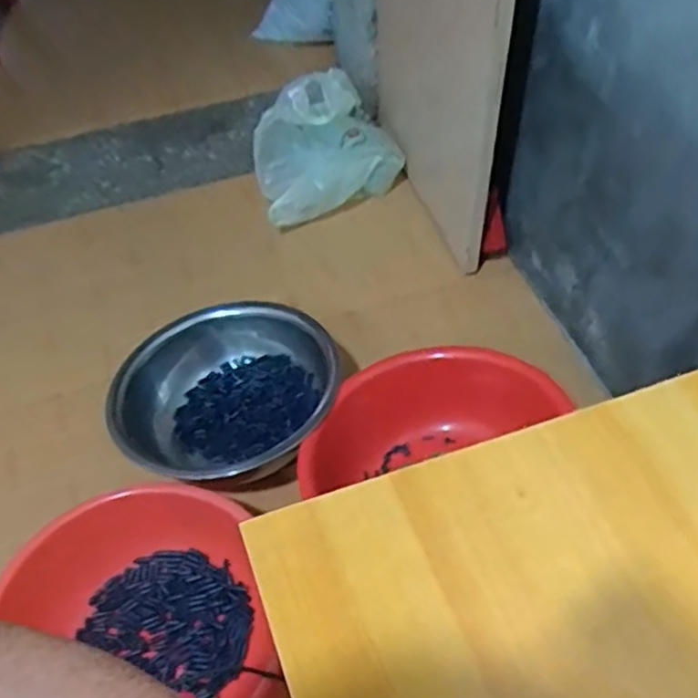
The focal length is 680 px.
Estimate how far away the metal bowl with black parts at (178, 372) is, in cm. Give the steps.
Edge pixels: (107, 393), (336, 393)
Physical span ≈ 34.3 cm
Span in pixels = 336 - 107 = 229 px
Distance from the camera = focal length · physical span / span in pixels = 680 · 34.3 / 229 = 101.9 cm
